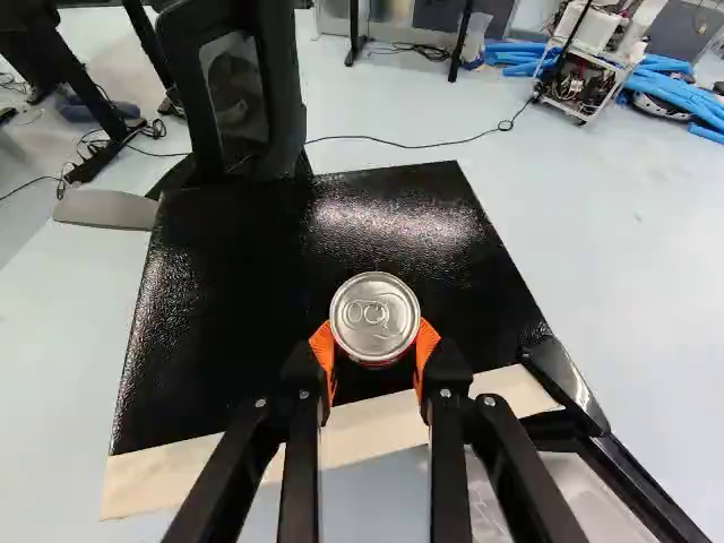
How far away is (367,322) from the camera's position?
6.72 inches

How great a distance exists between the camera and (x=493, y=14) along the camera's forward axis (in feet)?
7.107

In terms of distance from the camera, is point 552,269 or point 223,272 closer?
point 223,272

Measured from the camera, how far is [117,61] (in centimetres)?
216.3

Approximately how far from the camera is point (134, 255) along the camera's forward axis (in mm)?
1253

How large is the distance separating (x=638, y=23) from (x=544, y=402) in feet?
8.621

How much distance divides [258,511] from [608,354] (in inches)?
57.52

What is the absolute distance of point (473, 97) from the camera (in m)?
2.147

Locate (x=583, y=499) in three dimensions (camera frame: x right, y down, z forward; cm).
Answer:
(22.3, 23.1, 28.0)

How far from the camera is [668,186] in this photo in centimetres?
174.3

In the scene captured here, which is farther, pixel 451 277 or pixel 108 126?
pixel 108 126

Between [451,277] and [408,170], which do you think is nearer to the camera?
[451,277]

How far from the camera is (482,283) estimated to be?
348 millimetres

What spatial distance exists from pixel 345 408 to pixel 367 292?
0.153 m

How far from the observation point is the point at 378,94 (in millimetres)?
2084

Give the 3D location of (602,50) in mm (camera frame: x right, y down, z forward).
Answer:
(1483, -1502, 1683)

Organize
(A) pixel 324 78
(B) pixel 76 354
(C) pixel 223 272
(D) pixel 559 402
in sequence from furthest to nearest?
(A) pixel 324 78 > (B) pixel 76 354 > (C) pixel 223 272 > (D) pixel 559 402

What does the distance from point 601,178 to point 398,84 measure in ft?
5.363

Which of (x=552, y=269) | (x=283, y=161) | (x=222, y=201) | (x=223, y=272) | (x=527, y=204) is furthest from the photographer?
(x=527, y=204)

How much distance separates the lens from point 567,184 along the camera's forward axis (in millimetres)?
1690

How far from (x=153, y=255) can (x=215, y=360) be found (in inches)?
7.04

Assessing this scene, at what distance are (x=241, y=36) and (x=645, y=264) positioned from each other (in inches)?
76.81

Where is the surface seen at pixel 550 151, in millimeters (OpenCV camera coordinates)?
(1219, -904, 1849)
